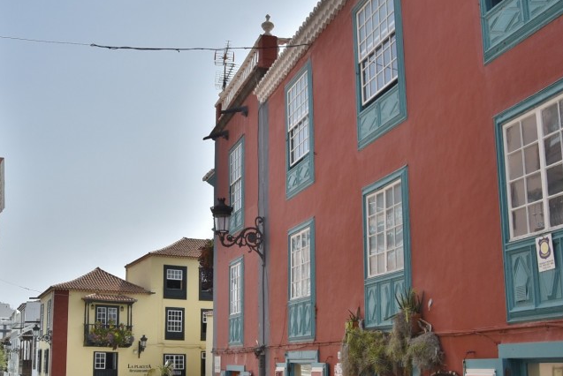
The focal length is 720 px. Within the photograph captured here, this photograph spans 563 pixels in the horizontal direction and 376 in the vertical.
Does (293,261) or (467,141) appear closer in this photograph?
(467,141)

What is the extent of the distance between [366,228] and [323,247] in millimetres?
1589

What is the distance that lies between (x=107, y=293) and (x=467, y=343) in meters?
35.8

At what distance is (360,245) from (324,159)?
81.3 inches

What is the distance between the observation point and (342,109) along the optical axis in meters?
11.8

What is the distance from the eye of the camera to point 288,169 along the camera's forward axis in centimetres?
1407

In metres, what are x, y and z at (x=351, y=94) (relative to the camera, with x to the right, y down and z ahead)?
(1.10, -1.49, 11.55)

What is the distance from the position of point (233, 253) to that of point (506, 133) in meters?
10.6

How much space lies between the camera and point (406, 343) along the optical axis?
29.3 feet

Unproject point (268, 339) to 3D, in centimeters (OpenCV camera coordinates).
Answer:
(-27, 307, 1438)

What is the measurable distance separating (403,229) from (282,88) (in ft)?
20.2

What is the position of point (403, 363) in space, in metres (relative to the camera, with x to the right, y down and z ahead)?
(1.51, 2.18, 8.89)

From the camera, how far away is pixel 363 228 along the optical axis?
10.7 metres

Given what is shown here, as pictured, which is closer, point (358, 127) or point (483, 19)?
point (483, 19)

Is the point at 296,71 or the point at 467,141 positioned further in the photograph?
the point at 296,71

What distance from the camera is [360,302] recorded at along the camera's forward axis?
34.8 feet

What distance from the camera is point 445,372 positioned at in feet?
27.3

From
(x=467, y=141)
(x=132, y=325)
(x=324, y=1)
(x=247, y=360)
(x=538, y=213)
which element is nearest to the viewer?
(x=538, y=213)

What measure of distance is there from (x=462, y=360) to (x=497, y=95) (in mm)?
2927

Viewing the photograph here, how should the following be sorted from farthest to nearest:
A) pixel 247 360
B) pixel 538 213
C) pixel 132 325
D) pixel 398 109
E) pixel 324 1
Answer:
pixel 132 325 → pixel 247 360 → pixel 324 1 → pixel 398 109 → pixel 538 213

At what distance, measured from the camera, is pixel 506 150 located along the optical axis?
25.2 ft

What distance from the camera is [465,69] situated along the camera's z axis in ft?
27.9

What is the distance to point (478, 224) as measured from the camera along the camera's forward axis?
794cm
